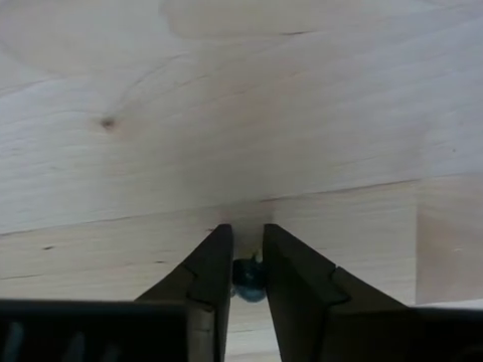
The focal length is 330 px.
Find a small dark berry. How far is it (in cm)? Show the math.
Pixel: (247, 279)
Edges: (247, 259), (249, 302)
Apparent span = √((249 - 247)² + (302 - 259)²) = 43 px
Real span ≈ 1.3 cm
Depth = focal length · real span / apparent span = 330 · 1.3 / 43 = 10.0 cm
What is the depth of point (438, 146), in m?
0.09
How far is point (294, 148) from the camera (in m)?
0.10
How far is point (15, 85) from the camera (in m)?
0.09
